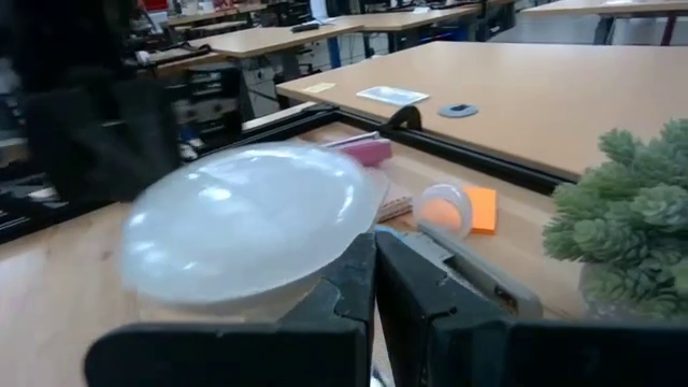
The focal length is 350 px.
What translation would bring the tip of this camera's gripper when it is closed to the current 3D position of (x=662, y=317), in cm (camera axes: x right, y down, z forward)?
(13.4, 3.9, 4.9)

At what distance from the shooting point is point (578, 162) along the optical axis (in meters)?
0.439

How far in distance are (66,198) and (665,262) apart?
299 millimetres

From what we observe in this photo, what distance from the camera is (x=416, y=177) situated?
45.7 centimetres

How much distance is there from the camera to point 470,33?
289.0 cm

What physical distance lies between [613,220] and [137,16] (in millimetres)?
290

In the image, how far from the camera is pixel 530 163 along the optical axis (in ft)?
1.492

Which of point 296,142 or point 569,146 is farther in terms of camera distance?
point 296,142

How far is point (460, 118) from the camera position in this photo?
2.061 ft

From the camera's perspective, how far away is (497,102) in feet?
2.219

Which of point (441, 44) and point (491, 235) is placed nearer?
point (491, 235)

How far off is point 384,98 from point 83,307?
26.14 inches

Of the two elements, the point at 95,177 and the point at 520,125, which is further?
the point at 520,125

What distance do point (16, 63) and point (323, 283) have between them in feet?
0.693

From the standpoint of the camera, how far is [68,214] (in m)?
0.497

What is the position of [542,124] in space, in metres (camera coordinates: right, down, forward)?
(0.319, -0.109, 0.559)

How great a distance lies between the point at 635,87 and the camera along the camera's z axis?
0.645 m

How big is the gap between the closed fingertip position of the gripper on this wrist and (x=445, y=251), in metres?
0.195

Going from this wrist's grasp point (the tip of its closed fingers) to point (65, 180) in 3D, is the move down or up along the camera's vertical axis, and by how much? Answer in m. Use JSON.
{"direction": "up", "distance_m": 0.024}

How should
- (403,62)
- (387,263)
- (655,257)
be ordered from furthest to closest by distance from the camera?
(403,62), (655,257), (387,263)

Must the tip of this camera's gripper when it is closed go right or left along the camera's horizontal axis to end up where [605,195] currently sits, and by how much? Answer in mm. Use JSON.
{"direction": "right", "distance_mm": 139}

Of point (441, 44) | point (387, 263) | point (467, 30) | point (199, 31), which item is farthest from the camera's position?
point (199, 31)

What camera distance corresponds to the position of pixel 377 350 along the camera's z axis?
23.5 centimetres

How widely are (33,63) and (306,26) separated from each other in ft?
7.415

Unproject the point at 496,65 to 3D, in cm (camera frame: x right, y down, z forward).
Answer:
(41.4, -34.5, 94.8)

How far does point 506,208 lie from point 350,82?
0.727 meters

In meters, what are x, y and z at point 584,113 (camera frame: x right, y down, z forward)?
(0.398, -0.130, 0.574)
